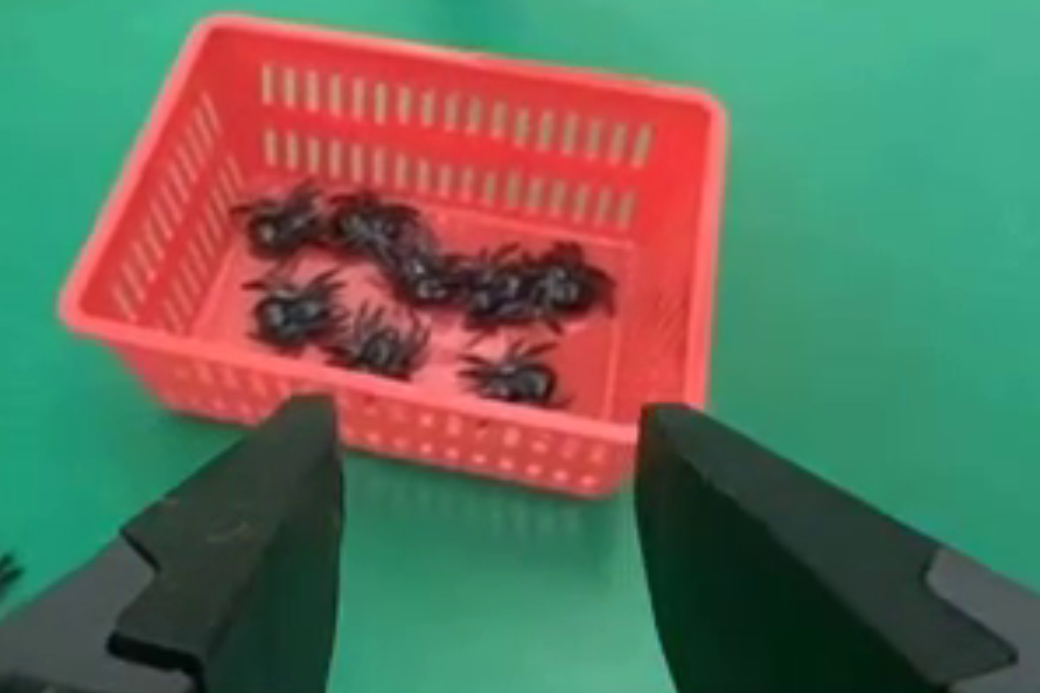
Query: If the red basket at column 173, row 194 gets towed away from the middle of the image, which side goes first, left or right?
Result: left
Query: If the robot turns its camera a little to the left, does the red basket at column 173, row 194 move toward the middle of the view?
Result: yes
